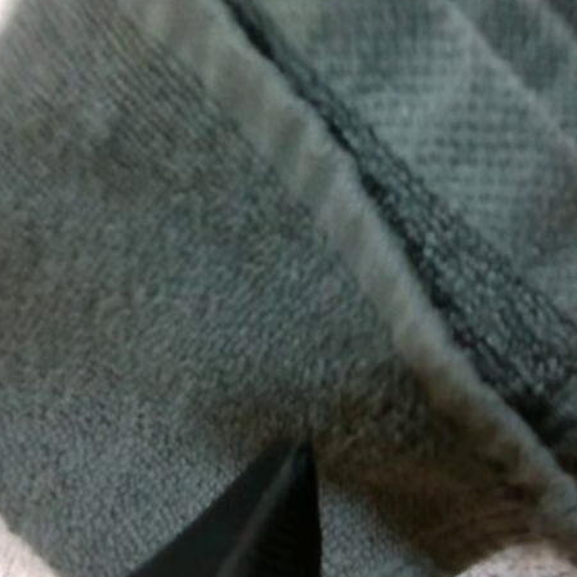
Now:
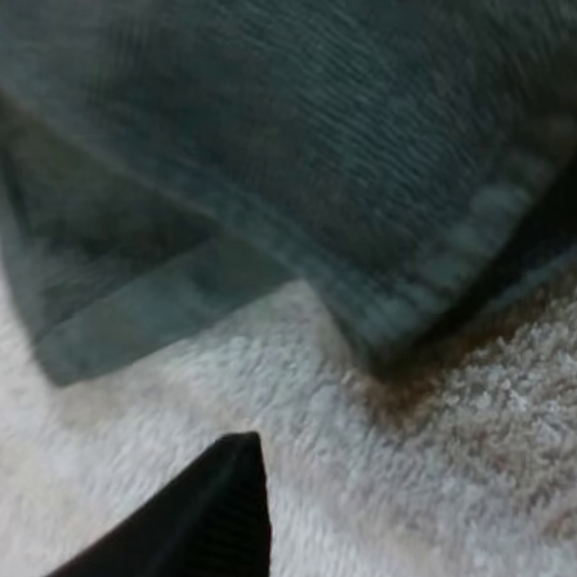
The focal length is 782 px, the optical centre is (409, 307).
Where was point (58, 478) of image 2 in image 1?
out of view
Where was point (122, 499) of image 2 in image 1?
out of view
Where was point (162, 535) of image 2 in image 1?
on the gripper
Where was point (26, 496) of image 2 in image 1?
out of view
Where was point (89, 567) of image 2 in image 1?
on the gripper
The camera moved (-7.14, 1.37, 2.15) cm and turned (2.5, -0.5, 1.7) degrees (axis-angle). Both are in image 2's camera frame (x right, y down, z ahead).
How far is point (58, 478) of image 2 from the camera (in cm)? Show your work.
In image 1: out of view, so can't triangulate
Depth ≈ 21.7 cm
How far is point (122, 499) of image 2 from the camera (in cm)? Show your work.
In image 1: out of view, so can't triangulate
Depth ≈ 20.9 cm
